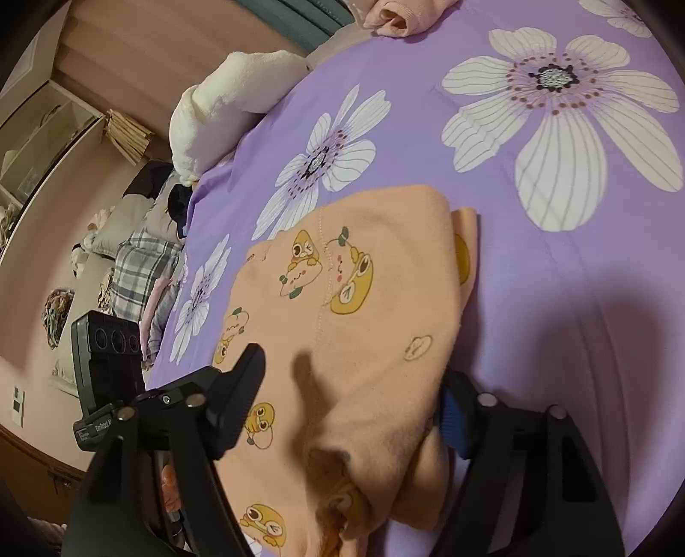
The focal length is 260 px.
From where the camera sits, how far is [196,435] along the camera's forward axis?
55mm

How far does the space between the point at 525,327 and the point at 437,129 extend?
0.166 meters

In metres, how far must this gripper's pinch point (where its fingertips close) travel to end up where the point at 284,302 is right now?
0.056

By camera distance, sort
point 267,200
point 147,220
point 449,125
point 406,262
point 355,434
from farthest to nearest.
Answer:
1. point 147,220
2. point 267,200
3. point 449,125
4. point 406,262
5. point 355,434

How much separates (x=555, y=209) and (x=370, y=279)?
0.316 feet

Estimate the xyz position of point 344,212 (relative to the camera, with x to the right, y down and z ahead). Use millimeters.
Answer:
(1, -36, 137)

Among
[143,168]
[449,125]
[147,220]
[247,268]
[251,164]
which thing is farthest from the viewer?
[143,168]

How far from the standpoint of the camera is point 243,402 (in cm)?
8.4

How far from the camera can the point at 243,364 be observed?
95mm

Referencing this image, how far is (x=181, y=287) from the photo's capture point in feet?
2.082

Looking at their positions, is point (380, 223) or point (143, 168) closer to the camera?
point (380, 223)

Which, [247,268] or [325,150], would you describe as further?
[325,150]

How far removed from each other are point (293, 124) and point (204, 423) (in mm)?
484

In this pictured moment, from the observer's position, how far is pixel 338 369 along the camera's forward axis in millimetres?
108

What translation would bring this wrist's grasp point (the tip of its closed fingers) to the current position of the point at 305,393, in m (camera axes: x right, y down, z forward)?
(-0.019, 0.018, -0.013)

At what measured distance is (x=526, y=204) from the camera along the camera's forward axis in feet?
0.330

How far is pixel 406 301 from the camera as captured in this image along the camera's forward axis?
0.332ft

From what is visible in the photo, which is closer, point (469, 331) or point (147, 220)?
point (469, 331)

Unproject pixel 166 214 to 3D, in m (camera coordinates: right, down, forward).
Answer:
(-0.729, -0.269, 0.876)

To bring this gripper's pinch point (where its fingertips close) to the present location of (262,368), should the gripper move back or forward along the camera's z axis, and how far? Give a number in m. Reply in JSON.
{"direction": "back", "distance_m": 0.022}

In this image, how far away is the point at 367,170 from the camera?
0.718 feet

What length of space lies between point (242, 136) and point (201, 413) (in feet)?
2.034

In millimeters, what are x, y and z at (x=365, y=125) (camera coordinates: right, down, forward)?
(26, -176, 263)

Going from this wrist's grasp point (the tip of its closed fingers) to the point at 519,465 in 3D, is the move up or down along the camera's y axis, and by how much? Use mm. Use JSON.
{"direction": "down", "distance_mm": 23}

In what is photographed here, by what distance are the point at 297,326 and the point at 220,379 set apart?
0.208 feet

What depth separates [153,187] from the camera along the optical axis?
114.6 cm

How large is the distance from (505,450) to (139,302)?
3.584 ft
